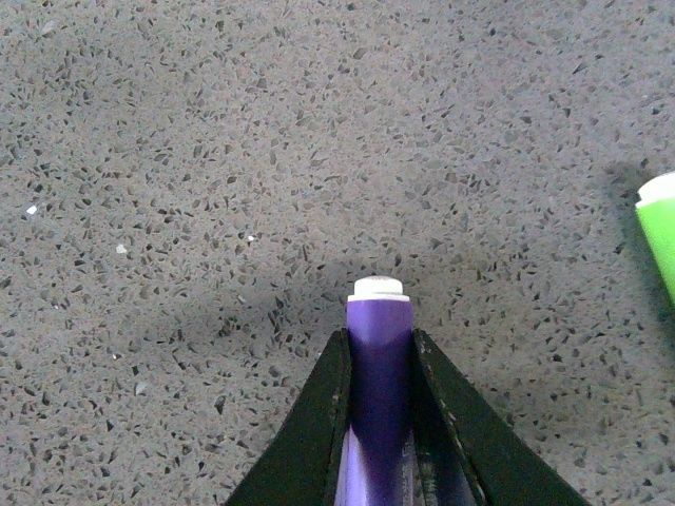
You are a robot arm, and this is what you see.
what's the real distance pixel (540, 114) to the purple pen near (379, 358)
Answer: 8.5 cm.
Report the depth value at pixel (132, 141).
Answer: 12.9 cm.
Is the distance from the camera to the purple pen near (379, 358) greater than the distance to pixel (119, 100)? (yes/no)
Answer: No.
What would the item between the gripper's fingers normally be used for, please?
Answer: It looks like a pen or marker, for writing or drawing.
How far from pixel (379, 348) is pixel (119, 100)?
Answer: 11.3 cm.
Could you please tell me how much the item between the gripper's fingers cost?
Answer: Sorry, the photo can't tell me its price.
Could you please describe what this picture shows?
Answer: A purple, pen-like object with a white end sits between two black gripper fingers above a grey speckled surface, with part of a green, white-ended object at the right edge.
